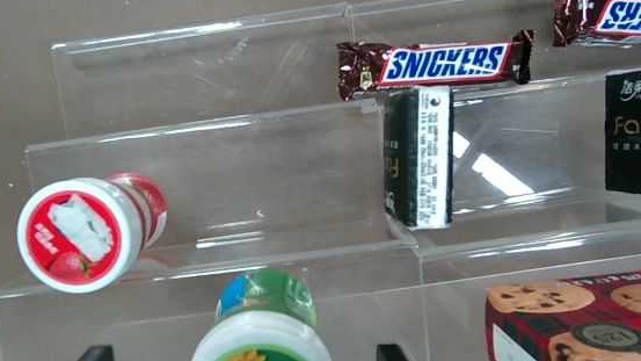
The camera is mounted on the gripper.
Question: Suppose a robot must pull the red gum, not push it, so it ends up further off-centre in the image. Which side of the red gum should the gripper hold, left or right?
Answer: left

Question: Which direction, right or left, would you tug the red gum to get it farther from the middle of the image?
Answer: left

